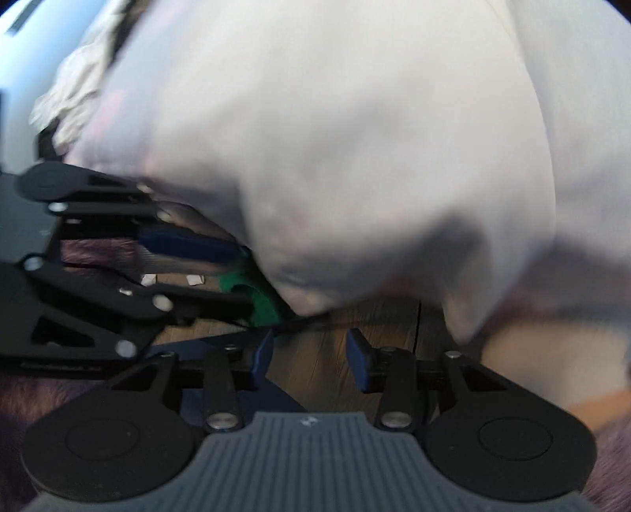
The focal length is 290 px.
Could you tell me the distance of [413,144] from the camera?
0.089 m

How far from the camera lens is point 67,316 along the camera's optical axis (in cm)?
7.7

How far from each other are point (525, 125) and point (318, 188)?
82mm

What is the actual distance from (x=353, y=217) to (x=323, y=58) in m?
0.069

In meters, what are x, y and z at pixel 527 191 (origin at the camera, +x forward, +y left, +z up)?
(0.078, -0.073, 0.025)

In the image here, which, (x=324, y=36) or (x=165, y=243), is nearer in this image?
(x=324, y=36)

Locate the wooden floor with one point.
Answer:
(375,327)

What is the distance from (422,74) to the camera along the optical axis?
3.18 inches

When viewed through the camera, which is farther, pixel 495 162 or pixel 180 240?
pixel 180 240

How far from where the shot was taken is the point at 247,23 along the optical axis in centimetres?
12.8

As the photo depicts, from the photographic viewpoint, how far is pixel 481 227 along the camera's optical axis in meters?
0.092

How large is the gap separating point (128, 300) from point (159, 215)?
52 millimetres

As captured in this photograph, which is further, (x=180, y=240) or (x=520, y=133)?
(x=180, y=240)

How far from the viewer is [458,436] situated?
47 mm

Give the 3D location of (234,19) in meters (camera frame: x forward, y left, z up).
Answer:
(0.135, 0.048, 0.156)

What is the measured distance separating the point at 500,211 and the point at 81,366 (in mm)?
156

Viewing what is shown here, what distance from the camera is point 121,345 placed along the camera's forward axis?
88 mm

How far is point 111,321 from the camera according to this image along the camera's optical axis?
0.093m
